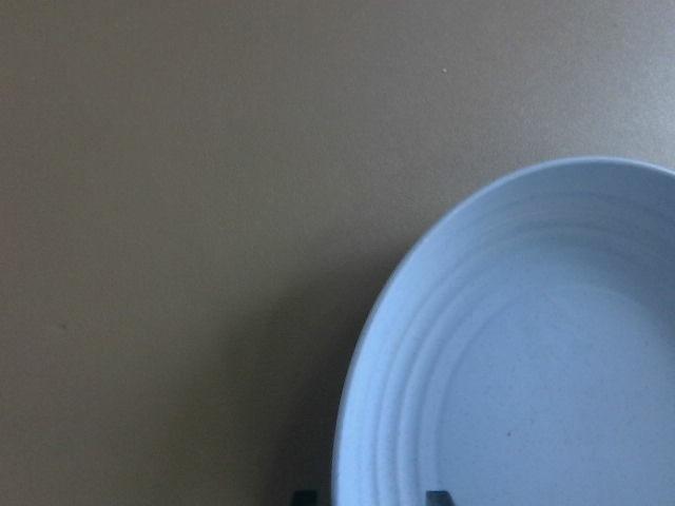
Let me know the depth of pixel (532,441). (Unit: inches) 7.3 in
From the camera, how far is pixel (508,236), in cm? 18.8 cm
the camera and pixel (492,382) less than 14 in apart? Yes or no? yes
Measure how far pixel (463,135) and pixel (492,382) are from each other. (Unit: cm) 10.1 cm
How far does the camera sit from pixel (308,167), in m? 0.187 m
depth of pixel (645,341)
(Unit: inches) 8.0 in
